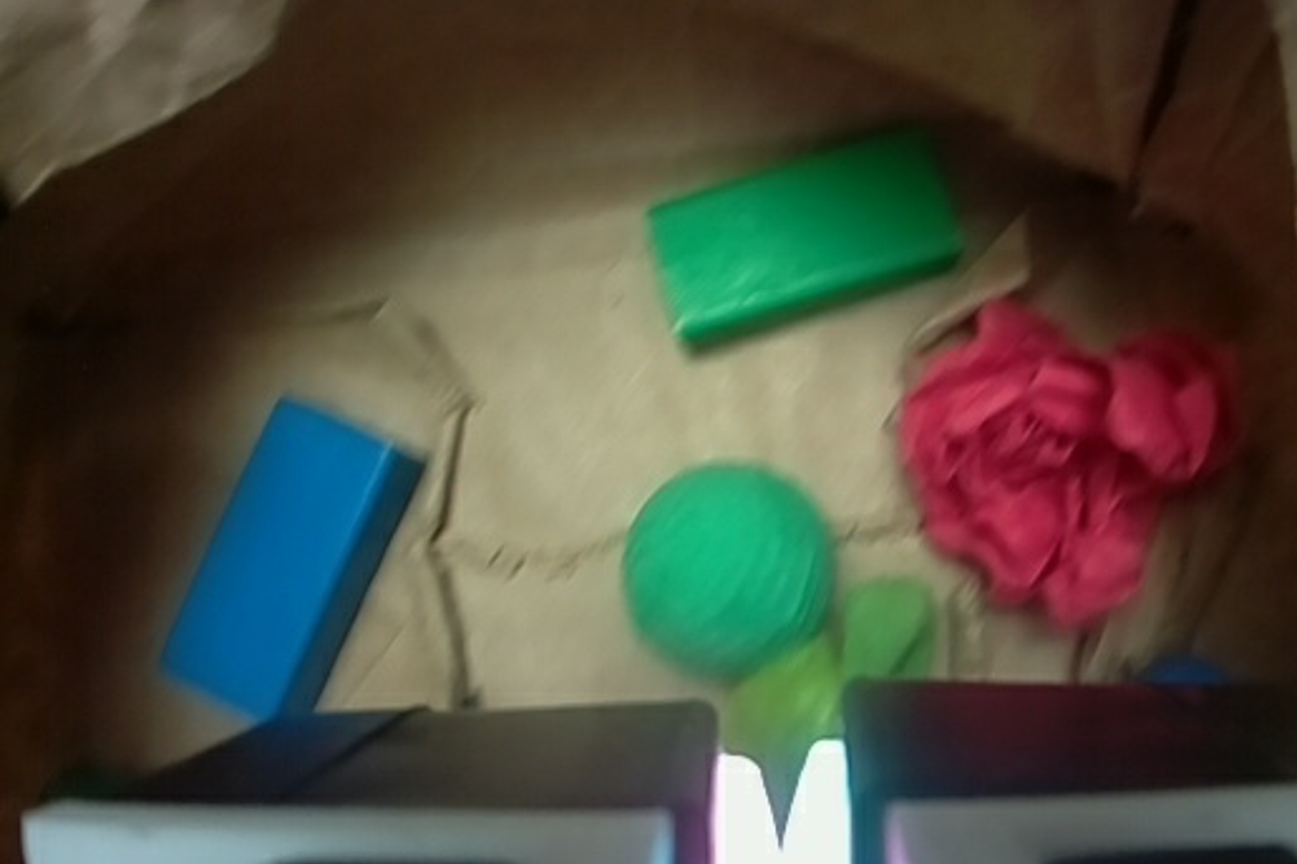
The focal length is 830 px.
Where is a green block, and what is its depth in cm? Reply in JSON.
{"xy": [849, 222], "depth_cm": 17.3}
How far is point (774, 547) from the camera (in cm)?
14.8
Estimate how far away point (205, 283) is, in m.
0.19
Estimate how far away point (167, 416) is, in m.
0.19
